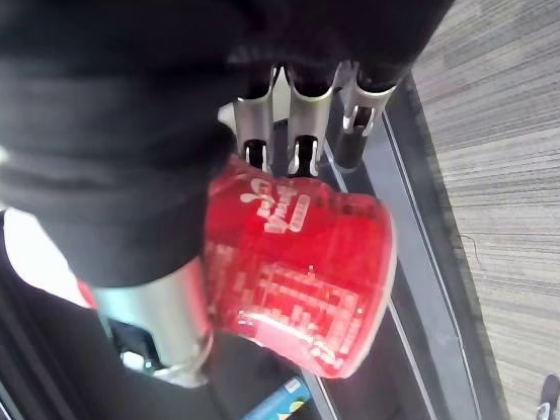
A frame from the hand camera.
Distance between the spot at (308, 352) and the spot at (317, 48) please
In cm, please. 8.4 centimeters
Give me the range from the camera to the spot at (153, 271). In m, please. 0.065 meters
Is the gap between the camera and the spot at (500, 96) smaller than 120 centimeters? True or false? true
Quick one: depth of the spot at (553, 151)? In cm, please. 59.4 centimeters
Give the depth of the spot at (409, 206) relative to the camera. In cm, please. 71.9 centimeters
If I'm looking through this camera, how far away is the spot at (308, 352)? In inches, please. 3.7 inches
